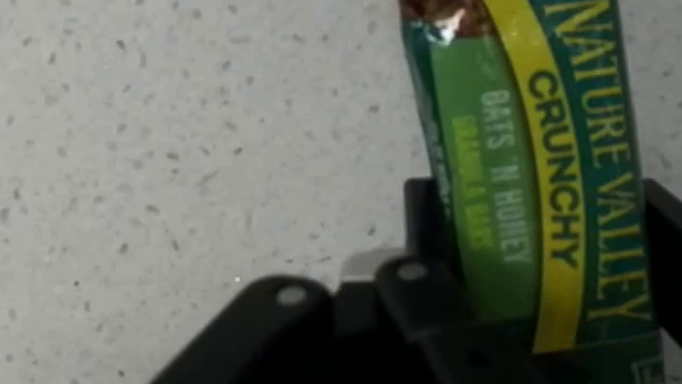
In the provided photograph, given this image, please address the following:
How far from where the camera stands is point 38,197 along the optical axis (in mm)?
228

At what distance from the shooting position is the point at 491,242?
0.144m

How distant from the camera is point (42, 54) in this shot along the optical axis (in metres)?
0.219

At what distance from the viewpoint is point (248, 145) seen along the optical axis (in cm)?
21.6

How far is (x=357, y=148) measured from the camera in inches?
8.36

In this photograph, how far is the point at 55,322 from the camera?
234 millimetres

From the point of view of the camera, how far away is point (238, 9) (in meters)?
0.209

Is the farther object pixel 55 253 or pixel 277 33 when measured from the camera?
pixel 55 253

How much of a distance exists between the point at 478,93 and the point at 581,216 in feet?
0.094

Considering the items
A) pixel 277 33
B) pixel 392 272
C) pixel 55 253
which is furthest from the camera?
pixel 55 253

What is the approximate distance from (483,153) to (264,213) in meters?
0.091

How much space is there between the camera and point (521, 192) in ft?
0.464

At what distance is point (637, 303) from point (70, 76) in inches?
6.12

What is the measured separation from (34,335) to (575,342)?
6.21 inches

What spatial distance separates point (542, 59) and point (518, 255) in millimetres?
35

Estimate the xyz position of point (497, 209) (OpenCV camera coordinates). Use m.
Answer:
(0.028, 0.003, 0.143)

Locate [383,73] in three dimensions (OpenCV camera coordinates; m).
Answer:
(0.011, -0.031, 0.208)

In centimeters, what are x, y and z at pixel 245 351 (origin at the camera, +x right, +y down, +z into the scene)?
(-1.2, 2.1, 10.8)

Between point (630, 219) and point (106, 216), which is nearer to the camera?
point (630, 219)

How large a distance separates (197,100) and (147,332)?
0.219 ft

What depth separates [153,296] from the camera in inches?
8.99

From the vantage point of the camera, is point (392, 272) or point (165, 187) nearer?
point (392, 272)

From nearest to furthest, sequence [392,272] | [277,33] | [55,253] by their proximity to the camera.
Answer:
1. [392,272]
2. [277,33]
3. [55,253]
